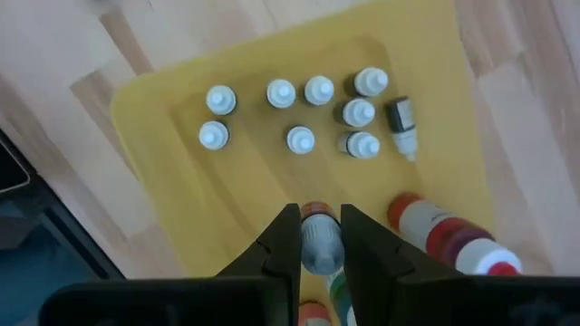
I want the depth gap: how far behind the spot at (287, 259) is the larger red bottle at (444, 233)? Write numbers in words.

One hundred nineteen millimetres

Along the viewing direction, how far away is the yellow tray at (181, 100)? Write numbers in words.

Two hundred ten millimetres

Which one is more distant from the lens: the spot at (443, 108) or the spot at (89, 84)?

The spot at (443, 108)

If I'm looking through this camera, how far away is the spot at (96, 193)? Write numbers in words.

Two hundred fifteen millimetres

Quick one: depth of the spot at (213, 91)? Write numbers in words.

One hundred eighty-eight millimetres

